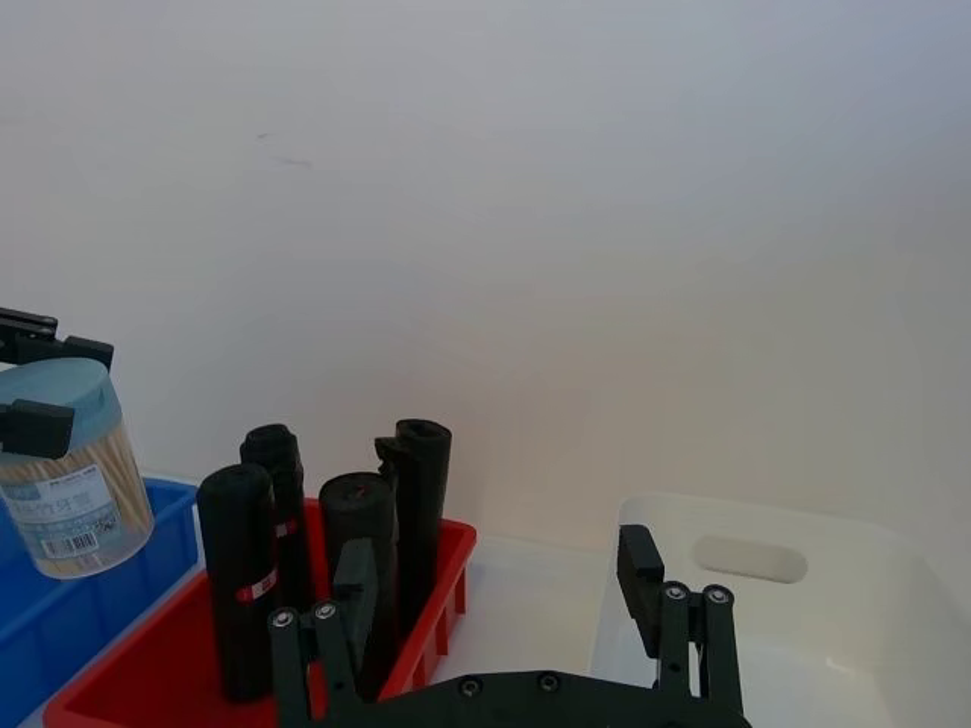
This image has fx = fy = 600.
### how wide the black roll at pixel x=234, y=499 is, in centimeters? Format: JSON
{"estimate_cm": 3.9}

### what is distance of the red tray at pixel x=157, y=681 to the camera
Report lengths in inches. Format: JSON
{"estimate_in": 14.9}

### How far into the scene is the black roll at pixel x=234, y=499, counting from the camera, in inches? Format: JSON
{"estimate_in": 13.9}

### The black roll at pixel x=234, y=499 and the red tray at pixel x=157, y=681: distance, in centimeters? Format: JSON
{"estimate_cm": 14.0}

